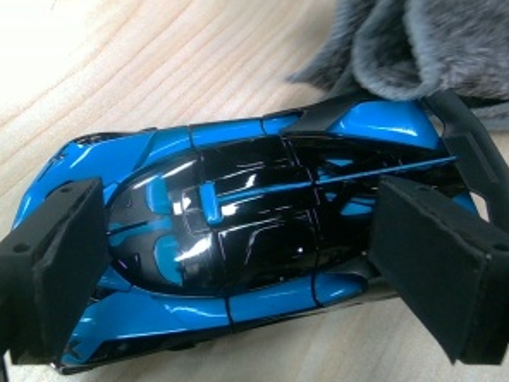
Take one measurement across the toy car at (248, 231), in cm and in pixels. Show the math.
Real size ≈ 6.3 cm
Edge pixels: (224, 122), (269, 322)
Size in pixels = √((269 - 224)² + (322 - 122)²) = 205 px
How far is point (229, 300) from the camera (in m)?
0.100
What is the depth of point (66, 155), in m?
0.105
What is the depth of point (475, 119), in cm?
11.7
